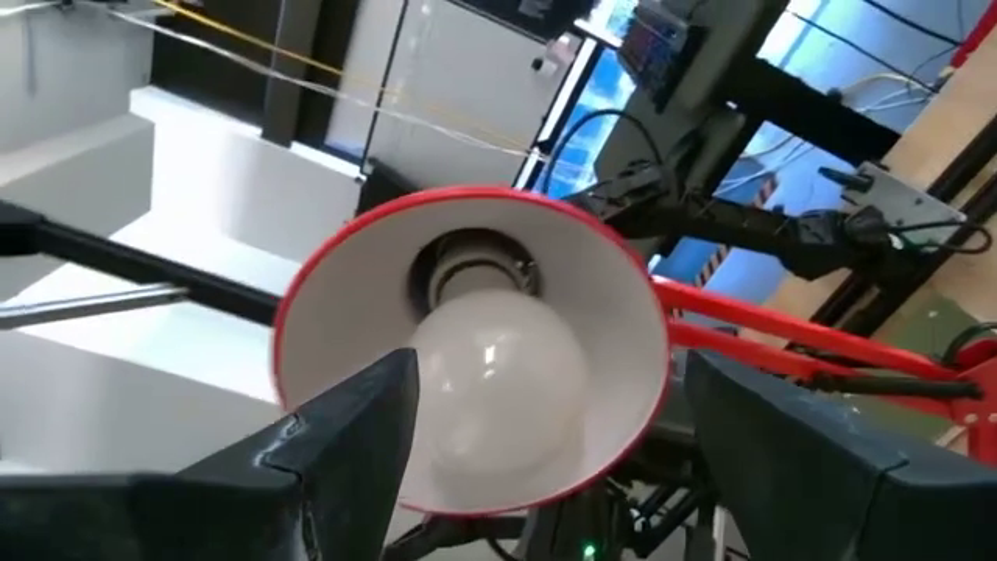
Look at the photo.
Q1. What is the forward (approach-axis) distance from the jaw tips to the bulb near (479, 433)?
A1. Around 3.7 cm forward.

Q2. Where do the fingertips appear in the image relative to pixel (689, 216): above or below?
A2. The fingertips appear below pixel (689, 216) in the image.

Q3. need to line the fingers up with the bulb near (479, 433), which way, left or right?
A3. It's left for the bulb near (479, 433).

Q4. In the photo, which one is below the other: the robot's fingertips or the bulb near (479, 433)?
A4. In the photo, the bulb near (479, 433) is below the robot's fingertips.

